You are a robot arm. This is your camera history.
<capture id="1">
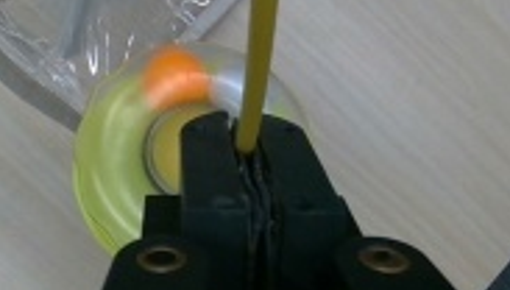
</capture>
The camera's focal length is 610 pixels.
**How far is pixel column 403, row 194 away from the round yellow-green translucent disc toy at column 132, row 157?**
28.4 centimetres.

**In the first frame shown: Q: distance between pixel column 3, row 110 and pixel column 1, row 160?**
3.2 centimetres.

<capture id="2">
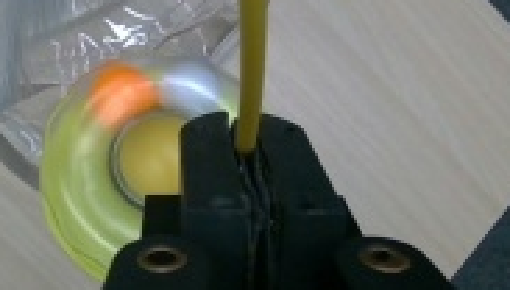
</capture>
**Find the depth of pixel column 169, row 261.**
7.6 centimetres.

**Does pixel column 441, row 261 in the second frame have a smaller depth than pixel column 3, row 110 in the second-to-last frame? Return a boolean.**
False

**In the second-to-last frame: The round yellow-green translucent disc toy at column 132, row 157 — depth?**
16.3 centimetres.

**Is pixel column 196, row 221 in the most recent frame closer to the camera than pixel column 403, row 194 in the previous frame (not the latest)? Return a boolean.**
True

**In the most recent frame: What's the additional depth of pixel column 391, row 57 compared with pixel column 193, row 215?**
42.4 centimetres.

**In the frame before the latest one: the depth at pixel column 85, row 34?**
37.4 centimetres.

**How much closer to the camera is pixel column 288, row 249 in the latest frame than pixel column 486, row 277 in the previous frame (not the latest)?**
34.2 centimetres.

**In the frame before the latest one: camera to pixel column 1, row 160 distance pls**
36.4 centimetres.

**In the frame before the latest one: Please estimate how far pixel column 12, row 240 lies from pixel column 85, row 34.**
13.7 centimetres.

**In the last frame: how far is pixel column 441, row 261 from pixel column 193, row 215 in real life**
45.8 centimetres.

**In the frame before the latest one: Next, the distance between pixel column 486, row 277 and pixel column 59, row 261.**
27.9 centimetres.

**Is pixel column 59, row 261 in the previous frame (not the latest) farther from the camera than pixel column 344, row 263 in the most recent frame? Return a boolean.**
True

